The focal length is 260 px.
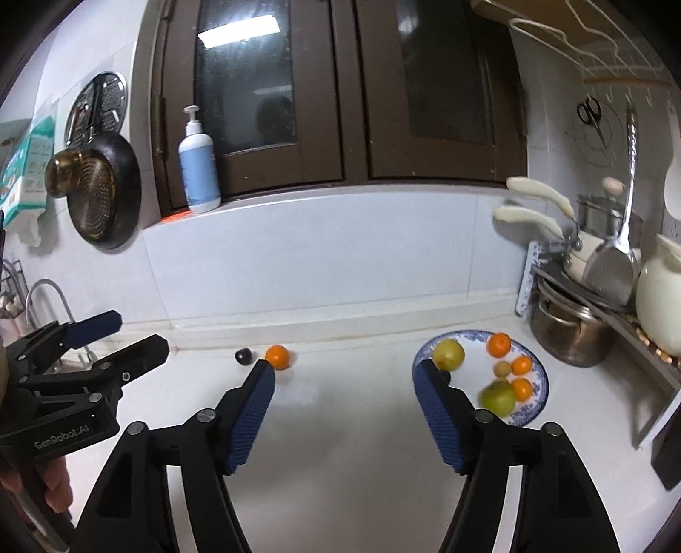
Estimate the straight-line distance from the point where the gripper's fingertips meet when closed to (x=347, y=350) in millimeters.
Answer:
301

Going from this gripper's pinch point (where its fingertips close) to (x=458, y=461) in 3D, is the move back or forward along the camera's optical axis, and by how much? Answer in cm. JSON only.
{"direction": "back", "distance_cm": 6.8}

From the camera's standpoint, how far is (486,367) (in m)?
0.35

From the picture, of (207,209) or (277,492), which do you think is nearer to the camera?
(277,492)

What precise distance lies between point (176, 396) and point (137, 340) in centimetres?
20.9

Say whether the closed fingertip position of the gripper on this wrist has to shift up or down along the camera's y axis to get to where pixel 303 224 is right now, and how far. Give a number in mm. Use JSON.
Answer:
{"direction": "up", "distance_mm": 135}

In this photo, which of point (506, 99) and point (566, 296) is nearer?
point (566, 296)

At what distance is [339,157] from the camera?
0.39 metres

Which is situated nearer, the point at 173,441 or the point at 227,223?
the point at 173,441

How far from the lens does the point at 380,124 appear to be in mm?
369

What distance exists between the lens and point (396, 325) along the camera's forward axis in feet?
1.47

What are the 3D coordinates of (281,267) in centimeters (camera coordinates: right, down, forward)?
(-9.8, -3.7, 40.2)

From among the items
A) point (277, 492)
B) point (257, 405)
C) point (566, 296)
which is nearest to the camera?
point (257, 405)

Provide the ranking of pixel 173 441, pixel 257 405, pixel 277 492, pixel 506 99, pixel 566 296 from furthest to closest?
pixel 506 99, pixel 566 296, pixel 277 492, pixel 257 405, pixel 173 441

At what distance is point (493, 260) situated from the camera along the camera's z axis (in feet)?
1.40

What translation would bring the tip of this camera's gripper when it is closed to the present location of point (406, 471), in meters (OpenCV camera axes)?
(0.064, 0.155, 0.095)

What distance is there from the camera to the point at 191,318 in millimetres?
429

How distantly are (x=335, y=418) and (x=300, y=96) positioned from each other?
1.592 ft

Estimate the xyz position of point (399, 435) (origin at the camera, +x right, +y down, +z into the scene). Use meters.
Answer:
(0.065, 0.169, 0.269)

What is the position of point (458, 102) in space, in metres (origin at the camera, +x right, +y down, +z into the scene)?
(0.210, -0.349, 0.356)

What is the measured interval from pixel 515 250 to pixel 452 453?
477 mm

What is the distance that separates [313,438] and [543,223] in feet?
1.50

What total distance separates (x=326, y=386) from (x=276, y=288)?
6.89 inches

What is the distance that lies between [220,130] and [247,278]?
0.27 m

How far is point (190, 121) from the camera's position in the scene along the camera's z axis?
11.61 inches

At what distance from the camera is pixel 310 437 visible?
0.28 metres

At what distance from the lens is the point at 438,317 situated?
449 millimetres
